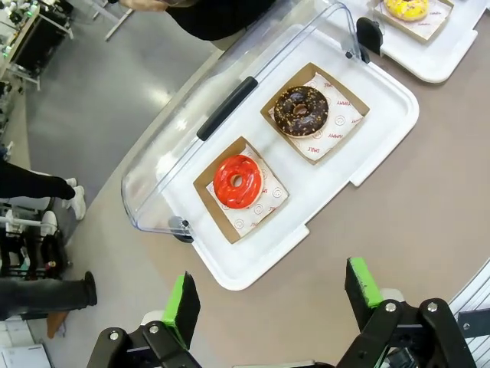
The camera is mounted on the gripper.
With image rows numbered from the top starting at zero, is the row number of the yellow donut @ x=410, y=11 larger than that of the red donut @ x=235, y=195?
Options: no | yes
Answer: no
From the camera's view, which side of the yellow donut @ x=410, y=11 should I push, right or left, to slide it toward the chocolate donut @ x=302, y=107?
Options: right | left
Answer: right
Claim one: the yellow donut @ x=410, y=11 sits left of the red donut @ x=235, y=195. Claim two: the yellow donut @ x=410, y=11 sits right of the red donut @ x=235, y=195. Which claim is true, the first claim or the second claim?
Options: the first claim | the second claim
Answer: the second claim
